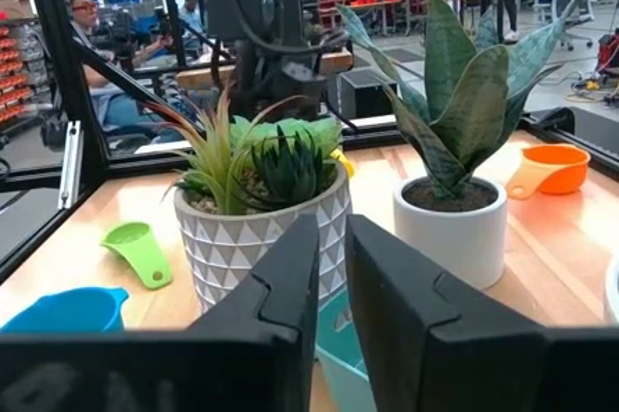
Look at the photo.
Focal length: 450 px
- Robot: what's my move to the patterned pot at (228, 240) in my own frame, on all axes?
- Approximately 5 centimetres left, 9 centimetres down and 15 centimetres forward.
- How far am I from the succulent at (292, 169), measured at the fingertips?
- The gap is 18 centimetres.
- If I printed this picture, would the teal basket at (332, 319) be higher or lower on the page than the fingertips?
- In the picture, the teal basket at (332, 319) appears lower than the fingertips.
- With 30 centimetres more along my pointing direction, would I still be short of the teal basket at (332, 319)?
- No.
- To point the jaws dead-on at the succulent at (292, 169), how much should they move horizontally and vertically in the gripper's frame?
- In the gripper frame, pointing the fingers straight at the succulent at (292, 169) calls for a shift of 1 centimetre left and 5 centimetres down.
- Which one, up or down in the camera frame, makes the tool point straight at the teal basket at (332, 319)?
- I'd say down.
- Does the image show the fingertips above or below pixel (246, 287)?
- In the image, the fingertips are above pixel (246, 287).
